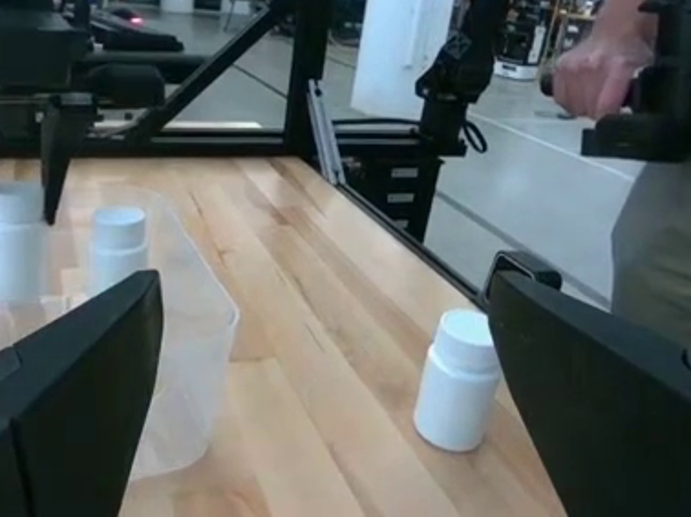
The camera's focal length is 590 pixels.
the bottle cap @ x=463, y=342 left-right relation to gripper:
Right
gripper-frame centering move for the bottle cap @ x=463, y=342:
Right: 3.0 inches; down: 4.1 inches
